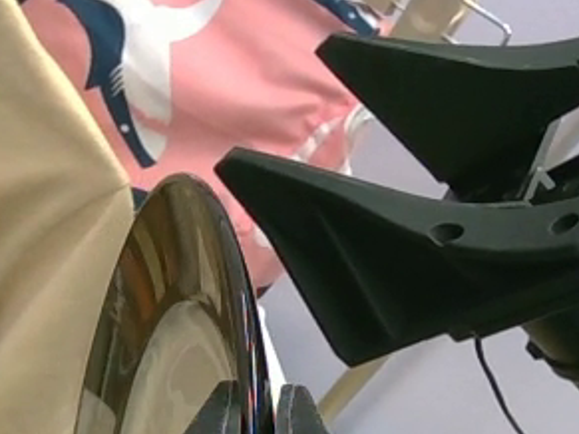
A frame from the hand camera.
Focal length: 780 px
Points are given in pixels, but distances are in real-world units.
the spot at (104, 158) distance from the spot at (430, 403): 59.6 cm
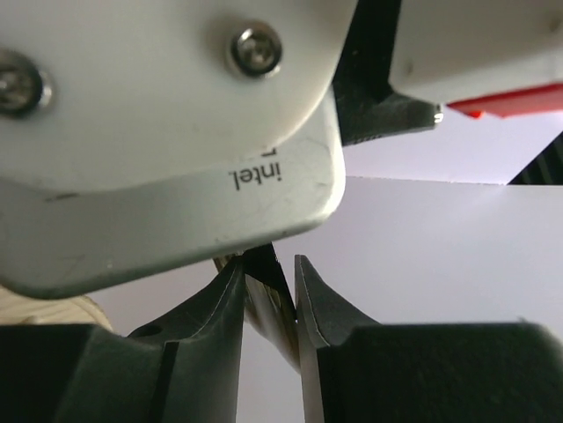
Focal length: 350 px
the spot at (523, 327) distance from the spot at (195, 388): 5.7 cm
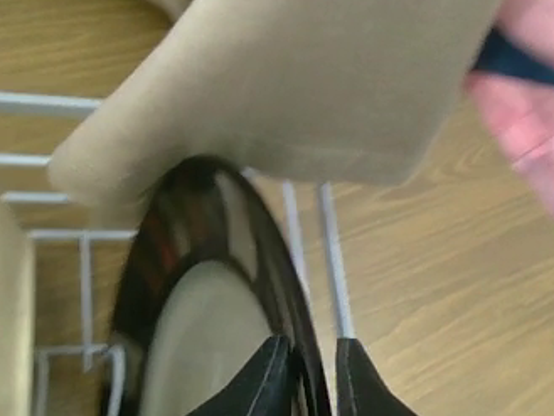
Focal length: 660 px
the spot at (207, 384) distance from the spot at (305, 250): 22.3 cm
